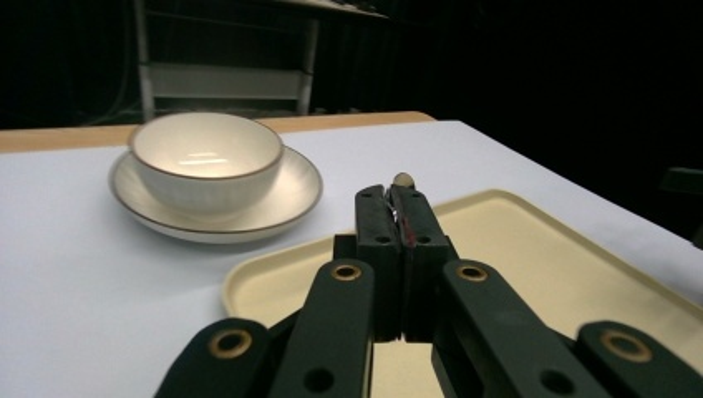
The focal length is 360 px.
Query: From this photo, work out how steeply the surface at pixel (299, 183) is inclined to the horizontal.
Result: 36 degrees
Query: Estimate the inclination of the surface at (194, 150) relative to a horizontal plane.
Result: 55 degrees
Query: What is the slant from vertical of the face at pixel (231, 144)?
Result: 36 degrees
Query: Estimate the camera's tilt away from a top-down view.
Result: 58 degrees
